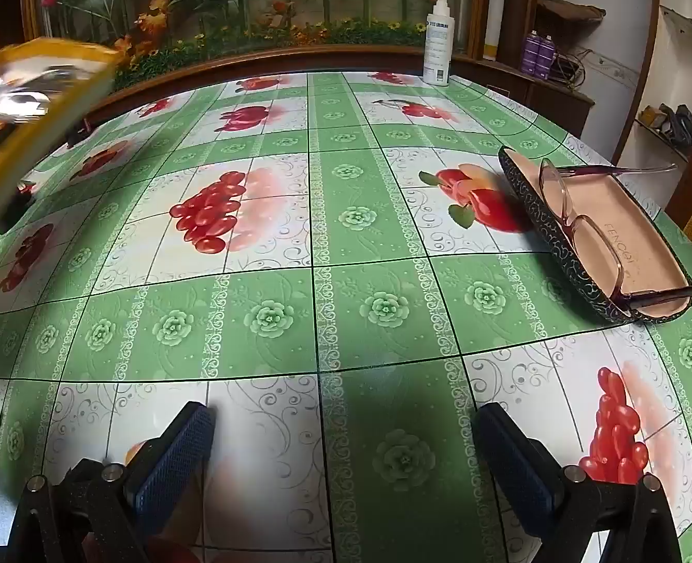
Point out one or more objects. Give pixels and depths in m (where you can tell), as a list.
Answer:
- table (348, 318): 0.141 m
- white spray bottle (437, 40)

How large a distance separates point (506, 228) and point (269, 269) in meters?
0.148

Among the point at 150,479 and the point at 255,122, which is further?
the point at 255,122

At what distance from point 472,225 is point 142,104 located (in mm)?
1325

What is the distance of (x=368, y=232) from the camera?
18.0 centimetres

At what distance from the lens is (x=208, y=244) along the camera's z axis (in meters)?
0.174

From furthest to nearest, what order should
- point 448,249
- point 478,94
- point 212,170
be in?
1. point 478,94
2. point 212,170
3. point 448,249

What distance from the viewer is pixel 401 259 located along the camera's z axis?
0.545ft

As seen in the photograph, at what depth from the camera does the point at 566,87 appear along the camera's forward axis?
970mm

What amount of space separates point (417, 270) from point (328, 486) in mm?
110

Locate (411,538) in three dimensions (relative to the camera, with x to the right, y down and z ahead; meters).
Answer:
(0.023, 0.085, 0.079)

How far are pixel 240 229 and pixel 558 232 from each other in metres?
0.179

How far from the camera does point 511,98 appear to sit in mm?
1050

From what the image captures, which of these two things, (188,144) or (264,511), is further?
(188,144)

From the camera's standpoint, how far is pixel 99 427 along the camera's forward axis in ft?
0.326

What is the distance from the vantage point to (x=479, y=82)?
3.526 feet

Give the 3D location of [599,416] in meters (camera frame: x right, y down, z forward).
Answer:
(0.120, 0.059, 0.103)

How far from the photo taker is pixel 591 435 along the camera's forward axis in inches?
3.85
